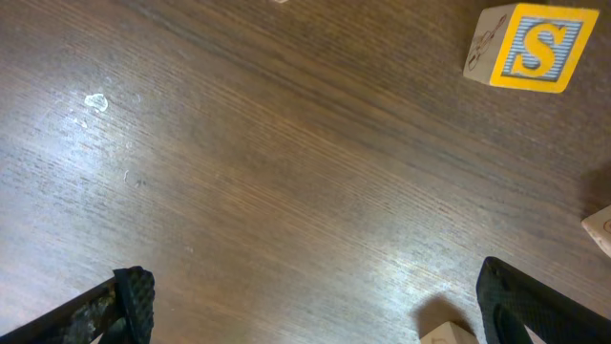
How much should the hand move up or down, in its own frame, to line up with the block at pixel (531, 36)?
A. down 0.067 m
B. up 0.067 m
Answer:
B
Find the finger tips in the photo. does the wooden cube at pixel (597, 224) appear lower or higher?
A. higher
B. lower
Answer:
A
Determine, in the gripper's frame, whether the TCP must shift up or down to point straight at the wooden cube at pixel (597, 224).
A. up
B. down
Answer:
B
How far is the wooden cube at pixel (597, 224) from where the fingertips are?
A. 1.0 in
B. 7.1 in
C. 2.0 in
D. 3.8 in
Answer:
B
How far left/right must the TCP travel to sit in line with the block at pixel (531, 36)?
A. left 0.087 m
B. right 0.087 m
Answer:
B
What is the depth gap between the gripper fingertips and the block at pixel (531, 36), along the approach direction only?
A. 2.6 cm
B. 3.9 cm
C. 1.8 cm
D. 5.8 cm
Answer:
D
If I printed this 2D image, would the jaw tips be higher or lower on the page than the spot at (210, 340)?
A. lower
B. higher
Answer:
B
